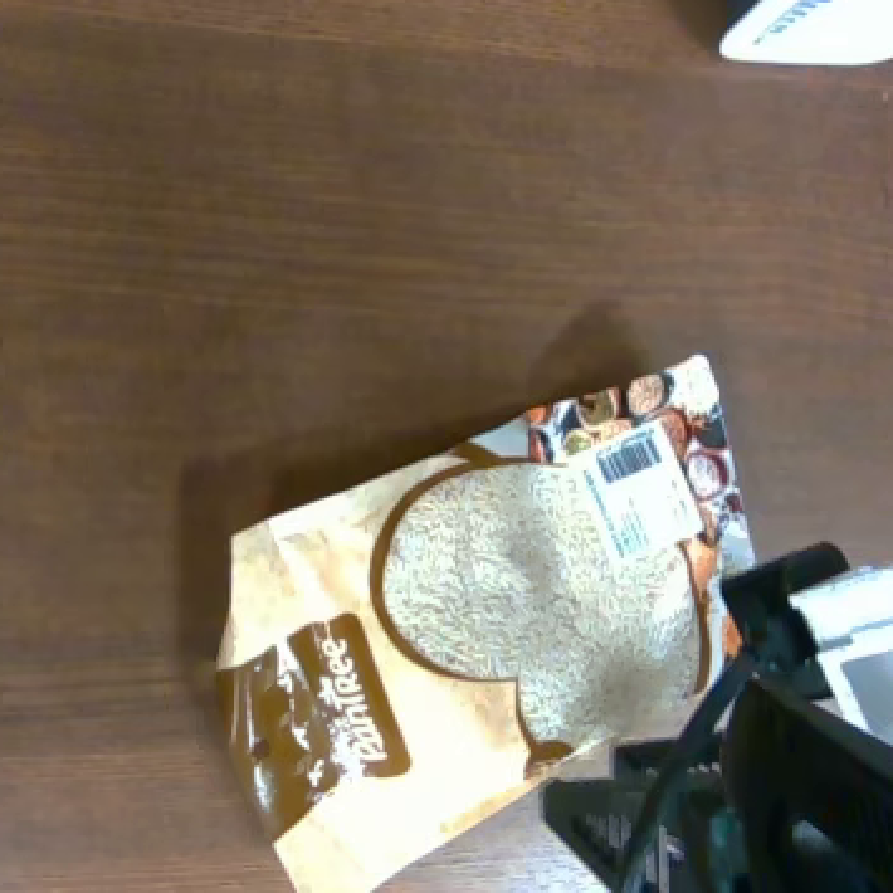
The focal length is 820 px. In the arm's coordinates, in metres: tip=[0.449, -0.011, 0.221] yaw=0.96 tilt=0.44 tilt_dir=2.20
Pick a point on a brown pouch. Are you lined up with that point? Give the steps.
Brown pouch: pixel (388, 745)
Going straight down, the gripper lands at: (235, 504)
Error right in the picture ≈ 0.060 m
Error up in the picture ≈ -0.092 m
Picture right, in the arm's axes = (cos(yaw), sin(yaw)) = (cos(0.96), sin(0.96)) = (0.574, 0.819)
Picture up, in the arm's axes = (-sin(yaw), cos(yaw)) = (-0.819, 0.574)
Move = error right × picture right + error up × picture up = 0.060 × (0.574, 0.819) + (-0.092) × (-0.819, 0.574) = (0.110, -0.004) m
New position = tip + move = (0.449, -0.011) + (0.110, -0.004) = (0.559, -0.015) m
Length of the move = √(0.110² + (-0.004)²) = 0.110 m
Lined up (within 0.02 m)? 0.110 ≥ 0.02, so no
